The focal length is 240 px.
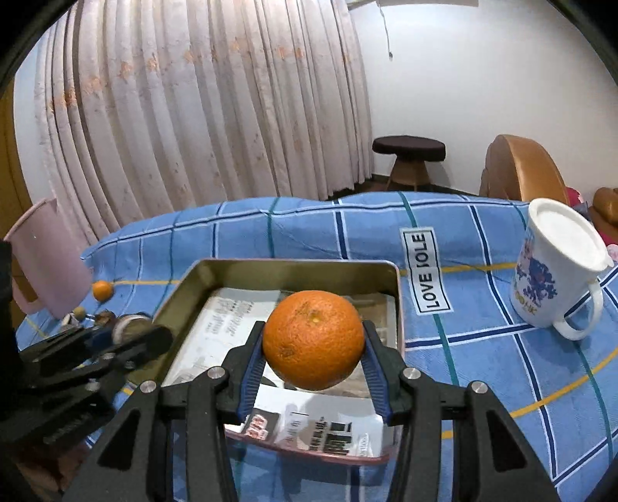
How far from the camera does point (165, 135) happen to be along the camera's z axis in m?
0.816

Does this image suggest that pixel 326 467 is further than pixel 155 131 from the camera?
No

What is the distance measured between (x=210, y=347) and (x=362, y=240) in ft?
0.591

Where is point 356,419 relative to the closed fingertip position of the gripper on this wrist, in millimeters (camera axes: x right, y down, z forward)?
(29, 65, 3)

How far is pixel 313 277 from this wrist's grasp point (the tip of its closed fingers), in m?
0.091

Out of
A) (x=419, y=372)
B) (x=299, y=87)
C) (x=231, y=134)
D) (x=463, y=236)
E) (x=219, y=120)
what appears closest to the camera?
(x=419, y=372)

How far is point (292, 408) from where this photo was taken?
5.73 inches

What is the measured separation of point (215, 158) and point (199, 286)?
41.39 inches

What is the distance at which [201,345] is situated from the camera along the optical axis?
200 millimetres

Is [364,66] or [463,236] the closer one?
[463,236]

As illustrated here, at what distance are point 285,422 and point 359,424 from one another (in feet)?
0.166

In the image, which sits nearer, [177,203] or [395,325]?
[395,325]

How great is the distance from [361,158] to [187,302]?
222.9 centimetres

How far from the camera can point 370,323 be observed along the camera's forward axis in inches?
4.32

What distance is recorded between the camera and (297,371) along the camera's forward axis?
0.296ft

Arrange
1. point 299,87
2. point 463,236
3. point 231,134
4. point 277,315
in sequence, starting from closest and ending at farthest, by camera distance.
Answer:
point 277,315 < point 463,236 < point 231,134 < point 299,87

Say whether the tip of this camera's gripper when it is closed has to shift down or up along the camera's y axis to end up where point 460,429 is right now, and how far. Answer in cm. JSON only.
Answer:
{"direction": "down", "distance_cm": 2.0}

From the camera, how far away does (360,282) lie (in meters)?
0.209

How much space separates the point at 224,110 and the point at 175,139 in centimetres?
30.5

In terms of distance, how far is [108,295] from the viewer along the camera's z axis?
0.277 metres

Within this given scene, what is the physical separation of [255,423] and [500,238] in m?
0.296

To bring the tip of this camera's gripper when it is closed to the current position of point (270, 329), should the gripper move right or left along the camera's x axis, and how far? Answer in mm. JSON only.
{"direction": "left", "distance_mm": 19}

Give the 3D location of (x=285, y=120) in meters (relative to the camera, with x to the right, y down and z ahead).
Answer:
(-0.164, -0.910, 1.277)

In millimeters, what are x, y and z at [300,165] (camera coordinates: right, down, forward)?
(-74, -692, 1528)

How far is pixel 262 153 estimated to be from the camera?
46.62 inches

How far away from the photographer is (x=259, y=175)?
1.254 m

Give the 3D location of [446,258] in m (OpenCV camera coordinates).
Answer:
(0.137, -0.007, 0.213)
